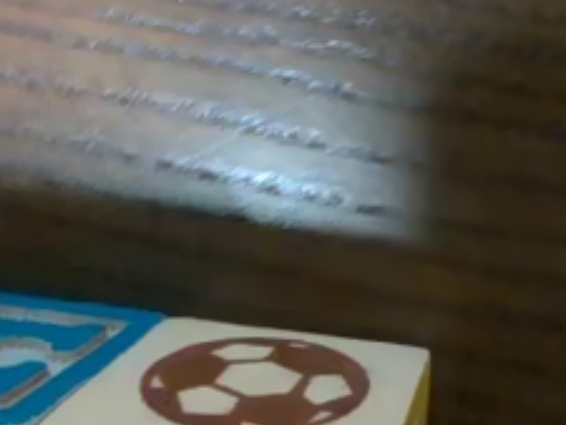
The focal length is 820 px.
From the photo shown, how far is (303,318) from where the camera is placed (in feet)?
0.308

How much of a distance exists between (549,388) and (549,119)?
0.099 feet

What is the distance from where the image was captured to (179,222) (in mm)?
96

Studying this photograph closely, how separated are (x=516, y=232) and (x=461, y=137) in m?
0.012

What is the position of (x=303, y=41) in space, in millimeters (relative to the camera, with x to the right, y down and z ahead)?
(3, -18, 88)

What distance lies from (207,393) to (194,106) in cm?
3.2

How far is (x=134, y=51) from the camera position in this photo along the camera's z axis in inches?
3.72

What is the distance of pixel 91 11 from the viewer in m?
0.095

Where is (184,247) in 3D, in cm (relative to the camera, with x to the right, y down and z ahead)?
(-1.0, 0.4, 9.7)

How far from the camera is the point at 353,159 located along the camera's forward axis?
0.088m

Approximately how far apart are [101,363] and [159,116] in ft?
0.088

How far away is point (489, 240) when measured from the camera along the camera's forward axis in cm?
8.5

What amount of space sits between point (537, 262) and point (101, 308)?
50 millimetres

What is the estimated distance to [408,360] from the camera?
0.087 m

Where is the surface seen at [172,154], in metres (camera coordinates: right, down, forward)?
(-0.012, -0.006, 0.095)

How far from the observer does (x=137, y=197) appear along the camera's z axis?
0.318 feet

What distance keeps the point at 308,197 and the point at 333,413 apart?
0.025m

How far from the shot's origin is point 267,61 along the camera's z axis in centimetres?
9.0
